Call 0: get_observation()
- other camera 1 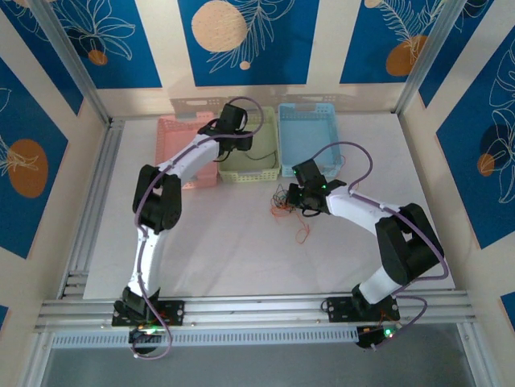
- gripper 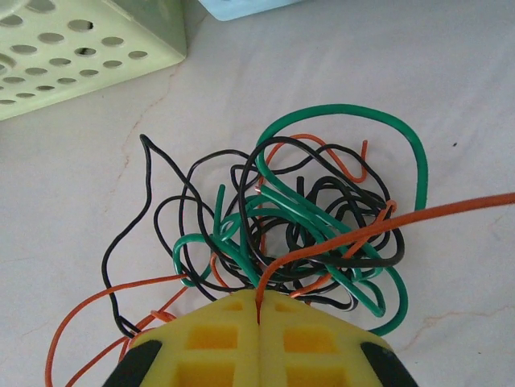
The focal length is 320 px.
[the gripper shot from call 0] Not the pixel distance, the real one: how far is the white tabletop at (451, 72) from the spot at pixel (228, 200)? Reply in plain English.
It comes to 10.7 cm.
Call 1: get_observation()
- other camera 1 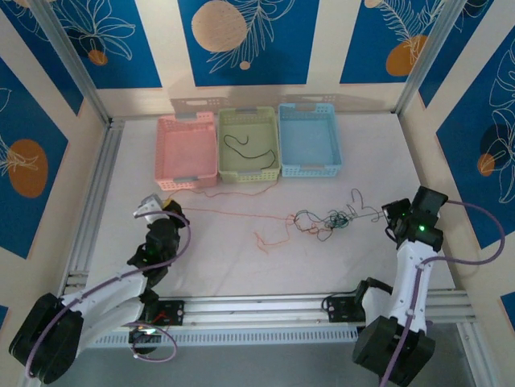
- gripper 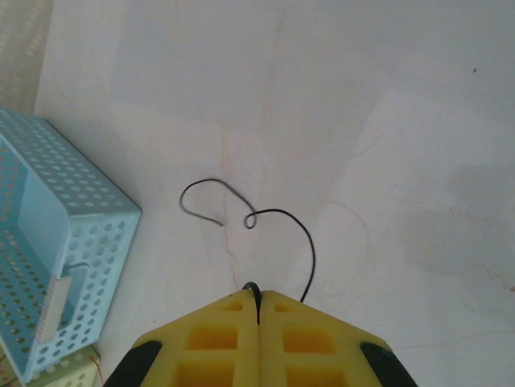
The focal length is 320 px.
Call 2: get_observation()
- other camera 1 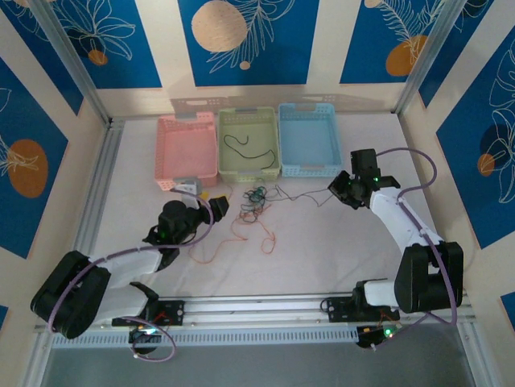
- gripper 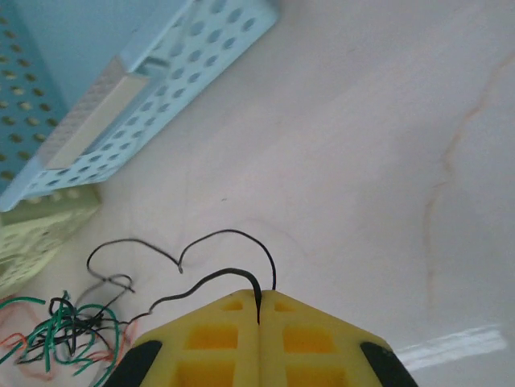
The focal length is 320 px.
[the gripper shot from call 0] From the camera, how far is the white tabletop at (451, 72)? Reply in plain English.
About 12.2 cm.
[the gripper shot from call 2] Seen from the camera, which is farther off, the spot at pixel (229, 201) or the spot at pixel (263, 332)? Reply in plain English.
The spot at pixel (229, 201) is more distant.
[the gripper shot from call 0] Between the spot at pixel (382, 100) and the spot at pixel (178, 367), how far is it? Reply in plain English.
12.1 cm
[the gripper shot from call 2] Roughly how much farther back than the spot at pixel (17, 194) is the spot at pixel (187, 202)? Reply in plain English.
It's 5.1 cm deeper.
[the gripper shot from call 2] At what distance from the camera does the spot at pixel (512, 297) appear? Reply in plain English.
Close to 14.9 cm.
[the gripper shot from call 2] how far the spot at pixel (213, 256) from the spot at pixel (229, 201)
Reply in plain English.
Approximately 4.3 cm.
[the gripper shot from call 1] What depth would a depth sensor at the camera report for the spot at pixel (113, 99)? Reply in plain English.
Maybe 36.2 cm.
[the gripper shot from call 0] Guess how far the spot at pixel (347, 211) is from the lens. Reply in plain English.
I'd estimate 13.3 cm.
